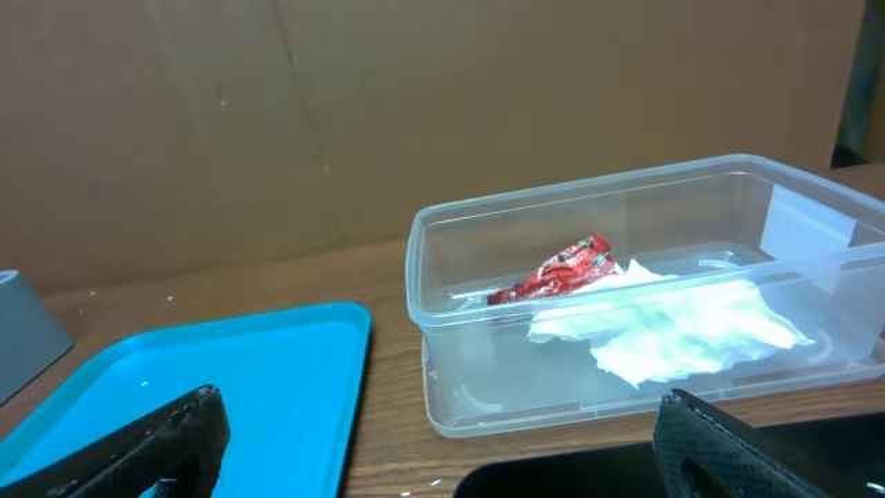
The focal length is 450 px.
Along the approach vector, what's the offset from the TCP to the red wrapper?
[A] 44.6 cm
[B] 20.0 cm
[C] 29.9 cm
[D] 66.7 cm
[C]
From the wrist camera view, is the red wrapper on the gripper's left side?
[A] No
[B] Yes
[A]
